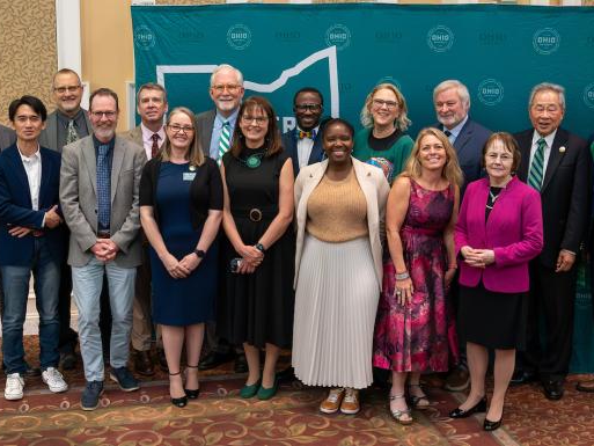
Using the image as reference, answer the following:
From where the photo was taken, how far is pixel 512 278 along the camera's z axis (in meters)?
2.93

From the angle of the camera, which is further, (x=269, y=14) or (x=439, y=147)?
(x=269, y=14)

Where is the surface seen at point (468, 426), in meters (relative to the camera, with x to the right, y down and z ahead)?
(0.85, 1.01, 3.08)

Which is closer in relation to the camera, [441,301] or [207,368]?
[441,301]

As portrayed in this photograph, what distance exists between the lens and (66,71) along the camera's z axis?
3715 millimetres

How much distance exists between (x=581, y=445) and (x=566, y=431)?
0.15 meters

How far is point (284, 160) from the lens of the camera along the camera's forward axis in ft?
10.6

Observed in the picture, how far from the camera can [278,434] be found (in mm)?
2986

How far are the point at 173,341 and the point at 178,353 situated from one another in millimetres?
85

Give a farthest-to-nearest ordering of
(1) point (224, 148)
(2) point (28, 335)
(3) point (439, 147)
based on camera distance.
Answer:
(2) point (28, 335), (1) point (224, 148), (3) point (439, 147)

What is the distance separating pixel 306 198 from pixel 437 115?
1.21 meters

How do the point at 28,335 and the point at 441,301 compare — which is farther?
the point at 28,335

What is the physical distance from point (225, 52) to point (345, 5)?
0.84m

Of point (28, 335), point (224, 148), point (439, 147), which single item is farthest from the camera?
point (28, 335)

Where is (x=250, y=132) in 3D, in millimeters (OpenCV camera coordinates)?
(-236, -461, 3201)

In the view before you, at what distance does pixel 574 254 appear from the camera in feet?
10.8

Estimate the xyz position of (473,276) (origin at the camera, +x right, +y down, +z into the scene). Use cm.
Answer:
(84, 26, 299)

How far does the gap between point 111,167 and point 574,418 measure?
8.94 feet

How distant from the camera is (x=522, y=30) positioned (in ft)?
13.2

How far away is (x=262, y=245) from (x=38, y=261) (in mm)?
1248

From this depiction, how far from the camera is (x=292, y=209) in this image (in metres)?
3.24

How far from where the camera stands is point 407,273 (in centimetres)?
308

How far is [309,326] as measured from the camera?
316 cm
